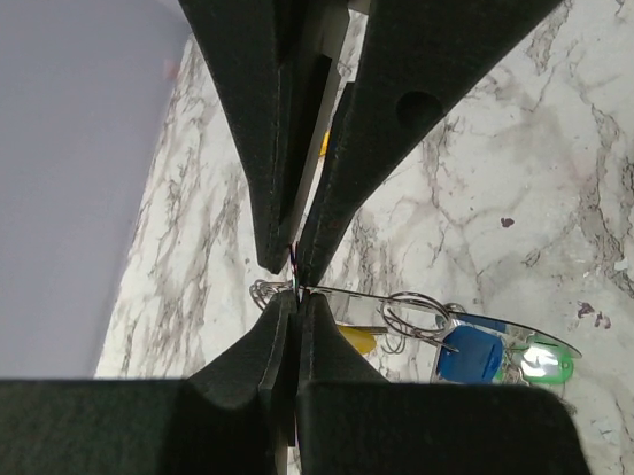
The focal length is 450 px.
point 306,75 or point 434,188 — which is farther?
point 434,188

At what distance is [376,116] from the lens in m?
0.077

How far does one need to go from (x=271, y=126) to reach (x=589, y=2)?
0.360m

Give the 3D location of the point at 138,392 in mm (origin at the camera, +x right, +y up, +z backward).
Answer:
(-13, -11, -33)

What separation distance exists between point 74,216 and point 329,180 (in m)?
0.653

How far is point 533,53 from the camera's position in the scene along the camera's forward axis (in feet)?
1.149

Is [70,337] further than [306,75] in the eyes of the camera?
Yes

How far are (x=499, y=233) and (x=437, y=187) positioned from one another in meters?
0.068

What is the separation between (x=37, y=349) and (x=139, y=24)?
542 millimetres

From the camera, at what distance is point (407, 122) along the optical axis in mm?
77

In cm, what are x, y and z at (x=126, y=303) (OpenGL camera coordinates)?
(-26.9, -9.4, -63.7)

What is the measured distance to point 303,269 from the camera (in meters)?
0.129

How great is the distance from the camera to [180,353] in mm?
512

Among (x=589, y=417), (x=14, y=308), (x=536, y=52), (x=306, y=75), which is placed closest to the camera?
(x=306, y=75)

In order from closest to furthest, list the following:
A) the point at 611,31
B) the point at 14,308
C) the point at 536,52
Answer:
the point at 611,31, the point at 536,52, the point at 14,308

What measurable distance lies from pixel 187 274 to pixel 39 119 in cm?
31.5

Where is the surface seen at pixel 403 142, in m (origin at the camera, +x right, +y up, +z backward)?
(0.016, 0.017, -0.081)

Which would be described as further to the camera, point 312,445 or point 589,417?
point 589,417

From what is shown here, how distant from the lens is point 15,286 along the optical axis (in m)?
0.579

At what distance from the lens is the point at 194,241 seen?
22.53 inches

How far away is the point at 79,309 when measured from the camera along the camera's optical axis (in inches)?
25.14

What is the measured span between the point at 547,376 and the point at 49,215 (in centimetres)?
63.2

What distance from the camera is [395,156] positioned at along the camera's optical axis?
0.085 meters
